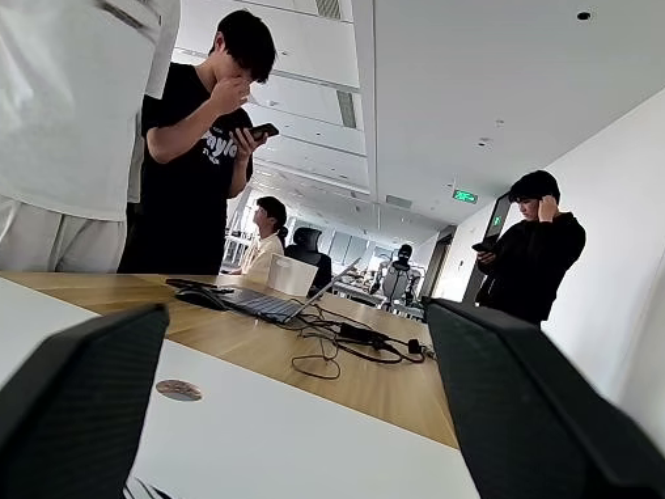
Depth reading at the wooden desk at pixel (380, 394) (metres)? About 0.607 m.
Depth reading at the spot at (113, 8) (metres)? About 0.744 m.
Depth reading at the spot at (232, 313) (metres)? About 0.797 m.
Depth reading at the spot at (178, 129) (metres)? About 0.983 m.
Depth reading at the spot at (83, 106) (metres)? About 0.721 m.
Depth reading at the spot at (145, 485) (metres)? About 0.224 m.
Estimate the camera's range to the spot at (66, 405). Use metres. Close to 0.060 m.
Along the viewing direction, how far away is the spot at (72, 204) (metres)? About 0.736 m from the camera.
